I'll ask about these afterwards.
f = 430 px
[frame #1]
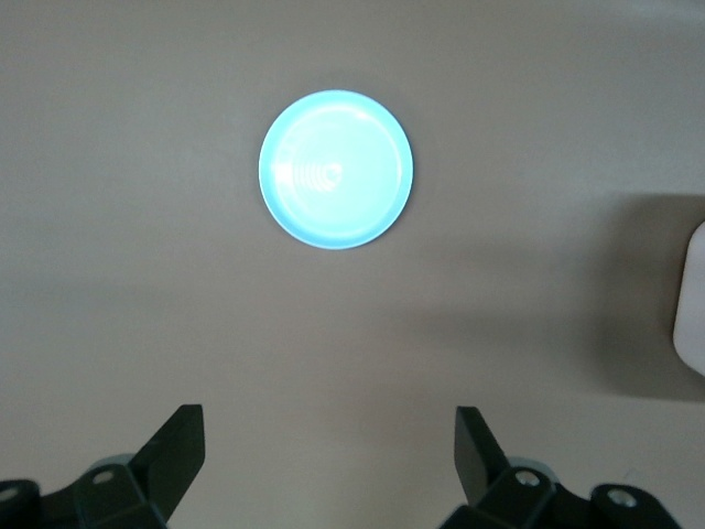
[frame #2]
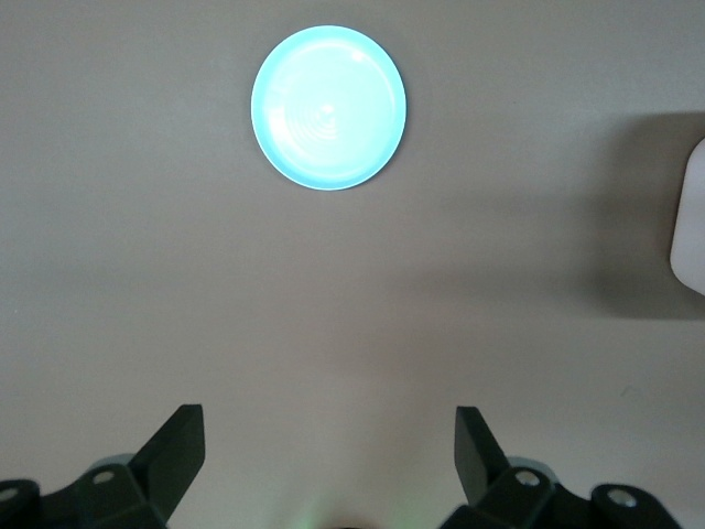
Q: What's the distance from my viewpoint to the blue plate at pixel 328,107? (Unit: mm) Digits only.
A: 517
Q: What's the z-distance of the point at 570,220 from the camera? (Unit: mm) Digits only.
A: 535
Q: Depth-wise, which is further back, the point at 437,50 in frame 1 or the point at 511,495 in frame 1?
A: point at 437,50 in frame 1
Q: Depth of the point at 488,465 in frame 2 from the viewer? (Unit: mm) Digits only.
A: 115
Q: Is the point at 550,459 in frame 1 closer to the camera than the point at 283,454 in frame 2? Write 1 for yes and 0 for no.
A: 1
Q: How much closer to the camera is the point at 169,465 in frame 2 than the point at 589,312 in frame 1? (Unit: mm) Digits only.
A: 408
